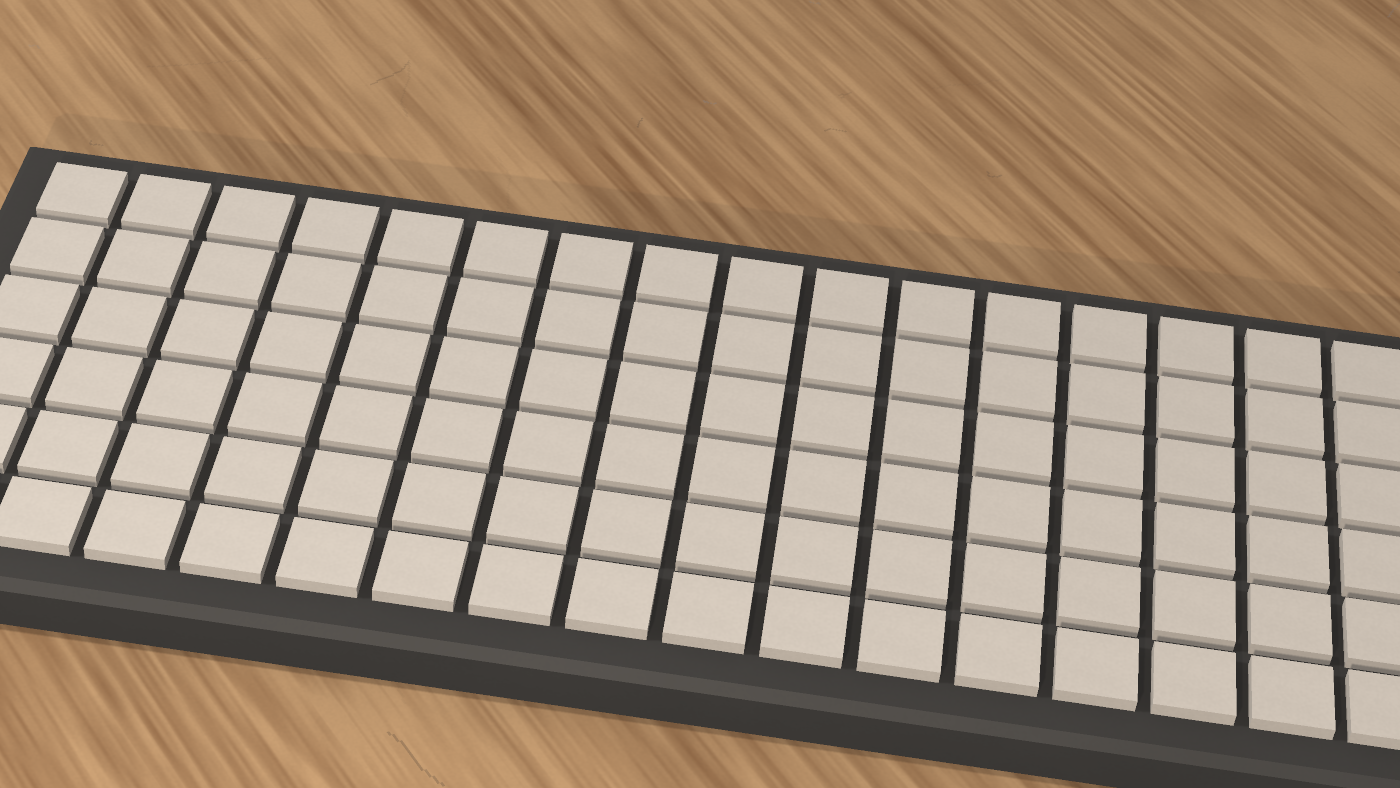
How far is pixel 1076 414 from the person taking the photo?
0.603 metres

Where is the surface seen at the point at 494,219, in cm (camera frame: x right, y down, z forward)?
(-4.6, -3.9, 63.9)

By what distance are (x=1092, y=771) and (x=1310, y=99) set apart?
0.234 meters

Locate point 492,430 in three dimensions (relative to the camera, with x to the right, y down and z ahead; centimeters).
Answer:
(-4.3, 0.7, 58.8)

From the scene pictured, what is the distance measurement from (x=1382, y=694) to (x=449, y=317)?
0.210m

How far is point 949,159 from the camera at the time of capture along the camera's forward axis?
2.256 ft

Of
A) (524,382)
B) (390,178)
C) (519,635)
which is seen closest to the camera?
(519,635)

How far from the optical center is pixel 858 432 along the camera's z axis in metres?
0.595

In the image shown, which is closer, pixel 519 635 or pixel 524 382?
pixel 519 635

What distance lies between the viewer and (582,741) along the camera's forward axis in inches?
21.78

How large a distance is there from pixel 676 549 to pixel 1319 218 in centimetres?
20.1

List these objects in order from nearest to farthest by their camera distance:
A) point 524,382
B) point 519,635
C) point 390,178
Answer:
point 519,635
point 524,382
point 390,178

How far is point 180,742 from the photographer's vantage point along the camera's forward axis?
0.546 m

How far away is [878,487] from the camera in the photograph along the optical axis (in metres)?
0.584

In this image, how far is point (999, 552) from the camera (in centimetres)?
57.3

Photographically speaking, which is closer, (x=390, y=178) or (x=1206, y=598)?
(x=1206, y=598)

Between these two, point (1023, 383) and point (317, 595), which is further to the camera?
point (1023, 383)

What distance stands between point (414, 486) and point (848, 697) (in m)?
0.098

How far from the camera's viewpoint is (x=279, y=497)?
57.0 centimetres

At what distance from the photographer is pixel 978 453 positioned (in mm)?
593

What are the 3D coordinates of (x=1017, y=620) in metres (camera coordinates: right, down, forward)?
(0.063, 0.045, 0.565)

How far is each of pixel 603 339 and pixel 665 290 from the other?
2.1 cm

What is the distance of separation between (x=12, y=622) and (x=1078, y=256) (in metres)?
0.258
